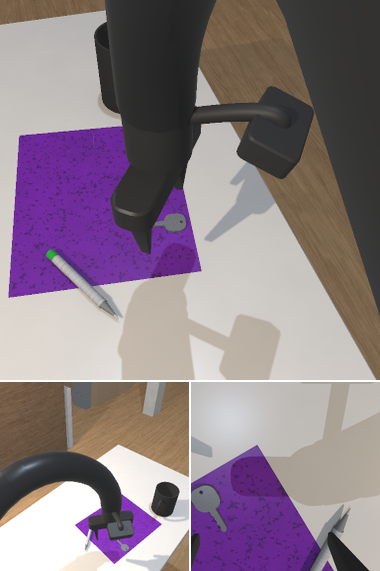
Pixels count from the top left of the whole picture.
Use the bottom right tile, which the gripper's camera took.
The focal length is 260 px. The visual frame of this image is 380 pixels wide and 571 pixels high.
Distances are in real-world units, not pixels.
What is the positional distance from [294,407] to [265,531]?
12.9 centimetres

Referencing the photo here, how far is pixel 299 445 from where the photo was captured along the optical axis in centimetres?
24.4

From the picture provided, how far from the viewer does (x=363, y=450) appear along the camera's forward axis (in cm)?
24.8

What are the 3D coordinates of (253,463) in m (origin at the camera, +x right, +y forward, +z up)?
(-0.031, 0.247, 0.012)

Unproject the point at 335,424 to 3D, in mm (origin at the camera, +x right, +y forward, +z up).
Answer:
(46, 240, 47)

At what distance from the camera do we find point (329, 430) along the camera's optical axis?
9.49 inches

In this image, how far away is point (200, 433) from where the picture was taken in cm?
23.7

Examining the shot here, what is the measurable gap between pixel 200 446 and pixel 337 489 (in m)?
0.139

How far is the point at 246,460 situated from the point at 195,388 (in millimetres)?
79

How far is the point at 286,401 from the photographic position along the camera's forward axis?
23.1 centimetres

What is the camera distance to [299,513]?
0.266 meters

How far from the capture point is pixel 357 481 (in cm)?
25.7

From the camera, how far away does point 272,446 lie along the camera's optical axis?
243mm

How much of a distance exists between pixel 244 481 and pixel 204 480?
39 mm
